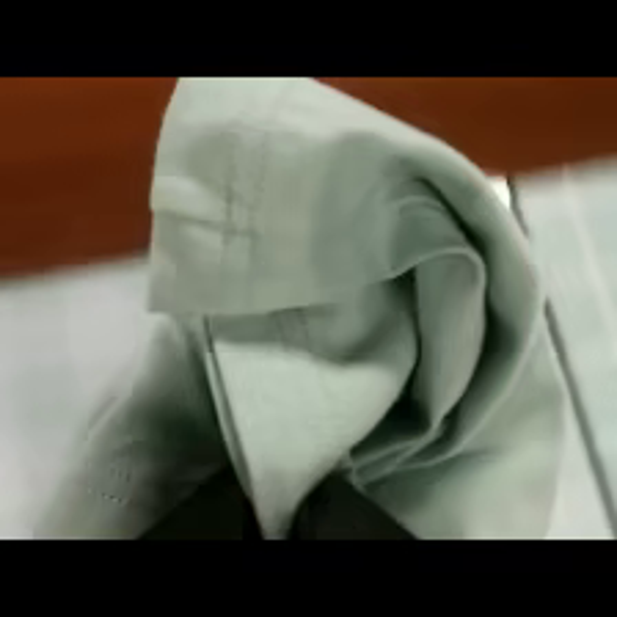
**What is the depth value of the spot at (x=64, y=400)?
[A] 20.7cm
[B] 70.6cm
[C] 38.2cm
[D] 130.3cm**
[C] 38.2cm

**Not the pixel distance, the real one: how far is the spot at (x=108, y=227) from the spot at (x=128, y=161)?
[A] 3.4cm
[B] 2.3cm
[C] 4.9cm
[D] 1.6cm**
[C] 4.9cm

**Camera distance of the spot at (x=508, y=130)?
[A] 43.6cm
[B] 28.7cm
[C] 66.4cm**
[A] 43.6cm

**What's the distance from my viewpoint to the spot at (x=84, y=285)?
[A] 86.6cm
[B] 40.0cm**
[B] 40.0cm

